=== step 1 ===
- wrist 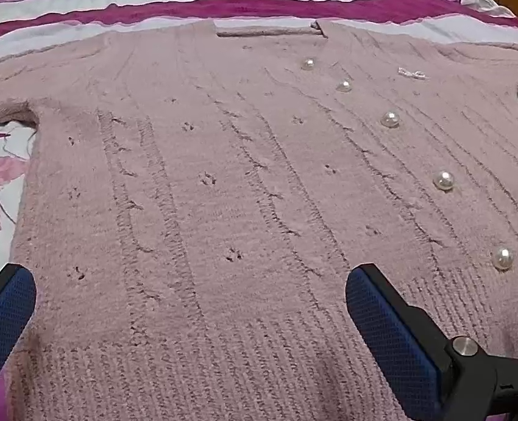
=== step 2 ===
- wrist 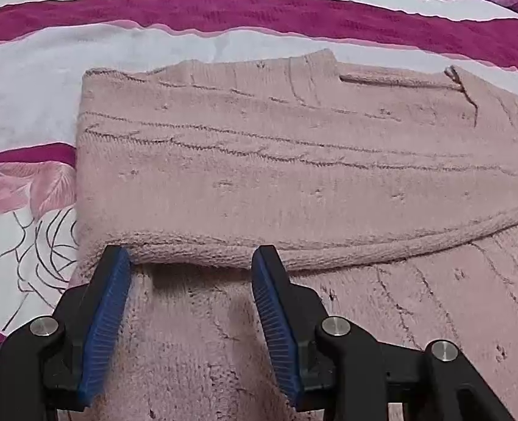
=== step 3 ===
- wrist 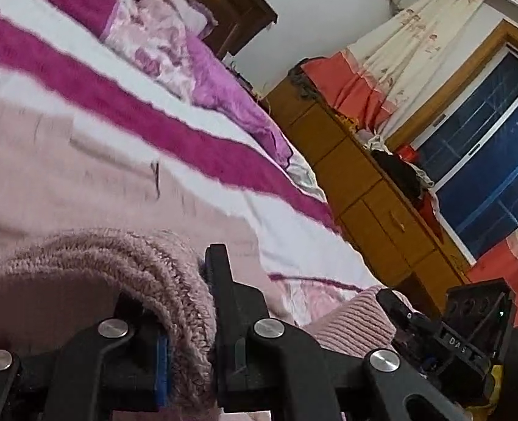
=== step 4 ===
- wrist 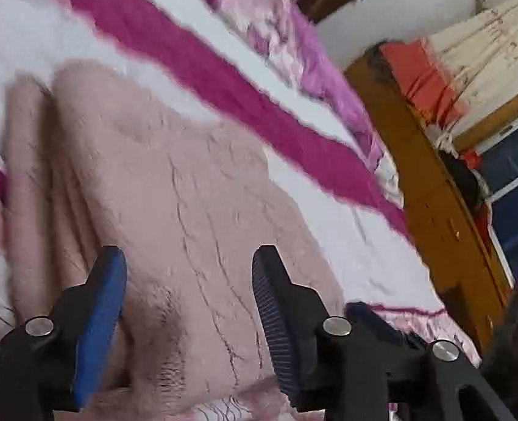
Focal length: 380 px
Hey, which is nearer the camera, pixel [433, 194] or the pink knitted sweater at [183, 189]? The pink knitted sweater at [183, 189].
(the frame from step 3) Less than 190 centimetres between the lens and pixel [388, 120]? No.
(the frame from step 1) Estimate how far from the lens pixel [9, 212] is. 15.5 centimetres.
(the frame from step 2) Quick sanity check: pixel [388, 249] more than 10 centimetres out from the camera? Yes.
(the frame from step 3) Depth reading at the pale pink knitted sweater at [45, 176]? 31.8 centimetres.
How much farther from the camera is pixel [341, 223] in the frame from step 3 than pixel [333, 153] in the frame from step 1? 185.6 centimetres.
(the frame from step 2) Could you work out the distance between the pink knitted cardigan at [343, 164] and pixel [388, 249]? 6.6 centimetres.
